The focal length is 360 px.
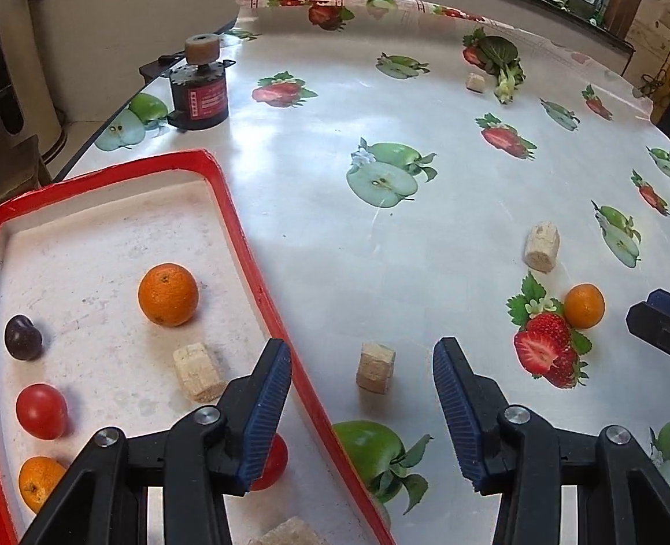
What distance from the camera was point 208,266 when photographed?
0.229 metres

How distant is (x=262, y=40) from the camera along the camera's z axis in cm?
46.1

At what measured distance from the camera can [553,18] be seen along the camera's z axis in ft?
2.921

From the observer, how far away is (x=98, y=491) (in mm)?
51

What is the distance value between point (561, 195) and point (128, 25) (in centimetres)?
175.2

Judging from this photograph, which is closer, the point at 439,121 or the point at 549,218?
the point at 549,218

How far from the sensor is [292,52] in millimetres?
443

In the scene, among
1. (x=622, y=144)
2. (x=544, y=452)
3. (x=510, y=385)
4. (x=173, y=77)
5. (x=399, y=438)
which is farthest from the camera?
(x=622, y=144)

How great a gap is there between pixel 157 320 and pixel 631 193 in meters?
0.546

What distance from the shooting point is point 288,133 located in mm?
325

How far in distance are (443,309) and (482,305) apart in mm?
32

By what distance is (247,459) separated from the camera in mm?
72

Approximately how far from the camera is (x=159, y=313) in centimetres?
18.1

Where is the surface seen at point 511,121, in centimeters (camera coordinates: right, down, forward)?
(22.9, -19.8, 39.6)

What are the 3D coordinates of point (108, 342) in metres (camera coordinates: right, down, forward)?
(-0.139, 0.044, 0.184)

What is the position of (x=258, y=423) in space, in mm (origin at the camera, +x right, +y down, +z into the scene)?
(-20, 38, 83)

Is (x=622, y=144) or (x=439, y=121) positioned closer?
(x=439, y=121)

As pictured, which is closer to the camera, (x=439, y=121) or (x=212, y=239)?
(x=212, y=239)

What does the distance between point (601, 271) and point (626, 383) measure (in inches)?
4.40

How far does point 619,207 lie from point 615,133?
0.264 metres

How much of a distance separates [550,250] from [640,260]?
16.8 centimetres

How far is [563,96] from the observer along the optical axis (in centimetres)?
49.4

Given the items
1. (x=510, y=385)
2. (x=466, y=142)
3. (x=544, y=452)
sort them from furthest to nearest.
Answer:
(x=466, y=142) > (x=510, y=385) > (x=544, y=452)
